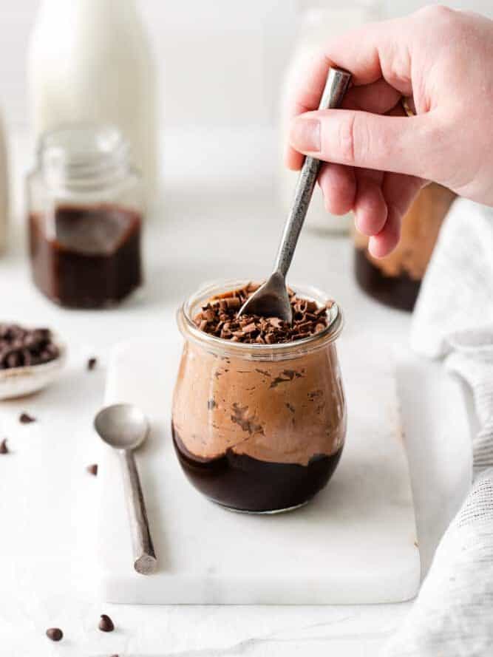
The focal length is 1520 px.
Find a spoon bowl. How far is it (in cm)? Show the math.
Pixel: (122, 426)
Endpoints: (94, 418), (148, 433)
Size in the image = sqrt((148 - 94)^2 + (433 - 418)^2) = 56 px
Real size ≈ 2.5 cm
Depth = focal length * real size / size in the image = 1520 * 2.5 / 56 = 67.9 cm
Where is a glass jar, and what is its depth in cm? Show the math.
Pixel: (259, 412)
Endpoints: (236, 281), (272, 511)
Size in the image = sqrt((272 - 236)^2 + (511 - 281)^2) = 233 px
Real size ≈ 9.4 cm
Depth = focal length * real size / size in the image = 1520 * 9.4 / 233 = 61.3 cm
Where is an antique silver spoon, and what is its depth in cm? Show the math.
Pixel: (296, 219)
Endpoints: (264, 316), (340, 70)
Size in the image = sqrt((340 - 264)^2 + (316 - 70)^2) = 257 px
Real size ≈ 10.7 cm
Depth = focal length * real size / size in the image = 1520 * 10.7 / 257 = 63.3 cm
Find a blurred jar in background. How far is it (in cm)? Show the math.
Pixel: (85, 218)
Endpoints: (82, 125), (88, 307)
Size in the image = sqrt((88 - 82)^2 + (307 - 125)^2) = 182 px
Real size ≈ 9.9 cm
Depth = focal length * real size / size in the image = 1520 * 9.9 / 182 = 82.7 cm
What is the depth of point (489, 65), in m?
0.60
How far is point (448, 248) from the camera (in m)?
0.77
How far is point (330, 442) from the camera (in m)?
0.62
